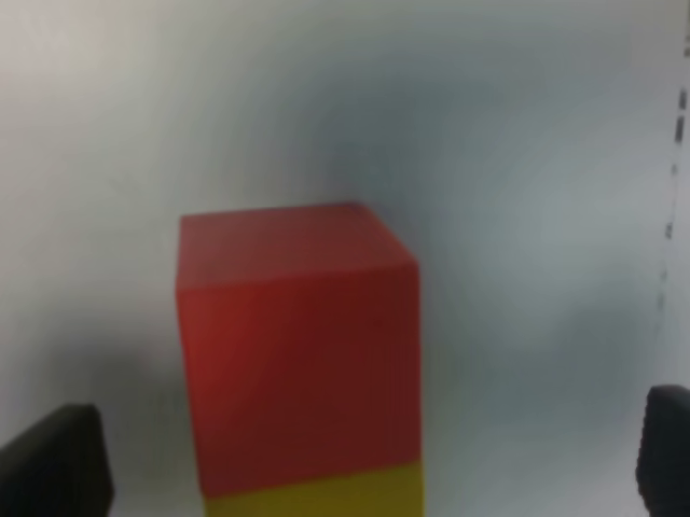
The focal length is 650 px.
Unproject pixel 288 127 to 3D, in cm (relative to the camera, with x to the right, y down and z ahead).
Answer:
(-1.2, -3.1, 14.8)

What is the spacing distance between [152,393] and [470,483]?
0.099 meters

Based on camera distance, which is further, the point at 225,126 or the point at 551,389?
the point at 551,389

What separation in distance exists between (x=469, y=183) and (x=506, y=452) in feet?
0.281

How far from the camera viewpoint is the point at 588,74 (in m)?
0.161

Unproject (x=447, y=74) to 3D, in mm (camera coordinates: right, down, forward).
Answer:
(25, -44, 152)

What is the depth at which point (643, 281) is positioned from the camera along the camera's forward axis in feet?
0.615

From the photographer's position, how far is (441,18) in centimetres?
14.7

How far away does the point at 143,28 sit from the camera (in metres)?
0.134

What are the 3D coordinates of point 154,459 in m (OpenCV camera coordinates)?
(-0.049, 0.051, 0.169)

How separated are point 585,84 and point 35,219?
0.133m

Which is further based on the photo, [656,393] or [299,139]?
[299,139]

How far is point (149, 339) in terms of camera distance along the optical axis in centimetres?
15.7

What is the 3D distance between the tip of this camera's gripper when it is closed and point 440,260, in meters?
0.062

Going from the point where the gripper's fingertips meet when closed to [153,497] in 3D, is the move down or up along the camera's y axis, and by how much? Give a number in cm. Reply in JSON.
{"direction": "down", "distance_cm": 3.1}

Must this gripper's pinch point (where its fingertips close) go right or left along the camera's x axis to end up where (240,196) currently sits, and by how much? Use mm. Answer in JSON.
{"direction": "left", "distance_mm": 28}

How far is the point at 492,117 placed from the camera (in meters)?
0.159

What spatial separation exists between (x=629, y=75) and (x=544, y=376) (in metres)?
0.085

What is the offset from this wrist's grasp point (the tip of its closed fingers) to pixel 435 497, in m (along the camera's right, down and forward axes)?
(0.023, 0.040, 0.077)

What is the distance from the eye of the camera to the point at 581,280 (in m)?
0.182

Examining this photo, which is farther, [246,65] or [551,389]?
[551,389]

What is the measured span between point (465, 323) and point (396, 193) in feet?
0.142

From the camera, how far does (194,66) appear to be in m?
0.138

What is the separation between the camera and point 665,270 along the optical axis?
0.188m

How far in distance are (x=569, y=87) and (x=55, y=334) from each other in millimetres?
136
